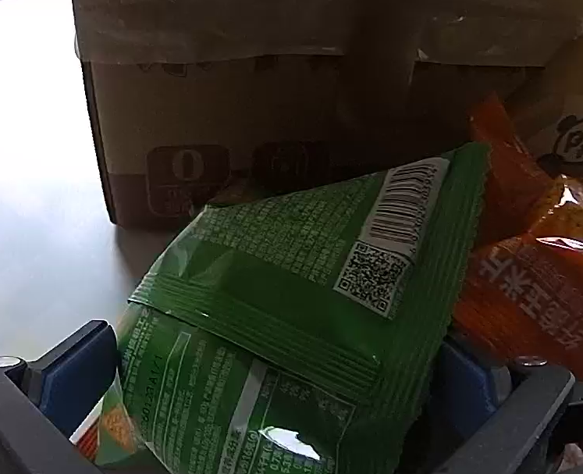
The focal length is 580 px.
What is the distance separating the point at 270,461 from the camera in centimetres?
12.0

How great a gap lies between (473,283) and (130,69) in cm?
14.3

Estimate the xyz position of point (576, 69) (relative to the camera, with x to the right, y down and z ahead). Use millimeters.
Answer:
(131, -74, 237)

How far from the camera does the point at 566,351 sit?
0.160m

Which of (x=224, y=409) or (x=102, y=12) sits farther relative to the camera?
(x=102, y=12)

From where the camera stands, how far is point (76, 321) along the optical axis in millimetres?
239

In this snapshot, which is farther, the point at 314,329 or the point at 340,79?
the point at 340,79

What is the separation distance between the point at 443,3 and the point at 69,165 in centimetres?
21.0

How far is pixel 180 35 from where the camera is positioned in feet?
0.651

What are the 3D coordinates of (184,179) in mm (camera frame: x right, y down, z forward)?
(-47, -25, 253)

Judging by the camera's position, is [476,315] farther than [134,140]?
No

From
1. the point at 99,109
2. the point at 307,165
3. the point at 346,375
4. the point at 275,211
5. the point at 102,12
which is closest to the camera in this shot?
the point at 346,375

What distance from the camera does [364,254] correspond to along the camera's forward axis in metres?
0.135

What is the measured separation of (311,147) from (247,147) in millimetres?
28

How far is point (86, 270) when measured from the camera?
257 mm

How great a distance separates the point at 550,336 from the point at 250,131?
0.143m

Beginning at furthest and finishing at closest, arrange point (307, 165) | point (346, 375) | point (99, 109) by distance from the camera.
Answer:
point (307, 165) → point (99, 109) → point (346, 375)

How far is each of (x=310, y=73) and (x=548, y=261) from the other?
116 millimetres

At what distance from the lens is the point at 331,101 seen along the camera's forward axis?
232 mm

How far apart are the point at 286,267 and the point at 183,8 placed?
0.109 meters

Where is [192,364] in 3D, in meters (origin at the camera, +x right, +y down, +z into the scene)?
(-0.022, 0.029, 0.127)

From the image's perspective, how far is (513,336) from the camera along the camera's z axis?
155 millimetres

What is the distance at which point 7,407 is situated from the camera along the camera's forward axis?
0.267 ft
